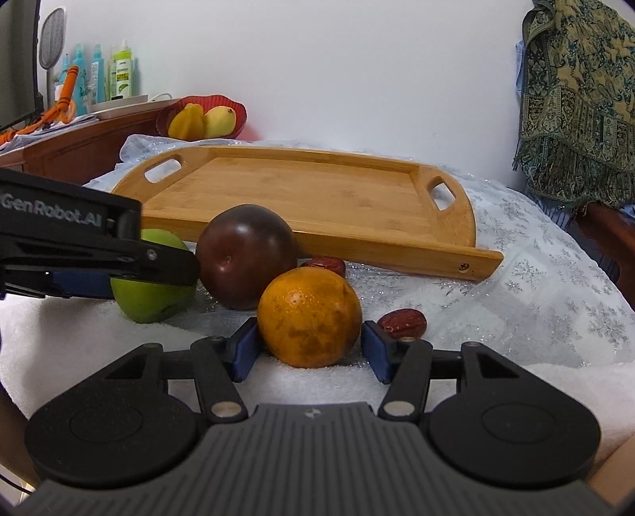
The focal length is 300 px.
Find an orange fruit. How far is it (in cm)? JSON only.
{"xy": [309, 312], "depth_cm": 13.1}
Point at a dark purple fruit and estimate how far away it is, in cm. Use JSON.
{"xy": [245, 248], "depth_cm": 16.0}
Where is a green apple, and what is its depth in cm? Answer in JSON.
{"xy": [146, 303], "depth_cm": 14.5}
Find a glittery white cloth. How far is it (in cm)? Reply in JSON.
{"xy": [547, 310], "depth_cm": 18.3}
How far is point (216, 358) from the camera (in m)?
0.083
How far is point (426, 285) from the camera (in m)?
0.205
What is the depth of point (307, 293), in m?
0.135
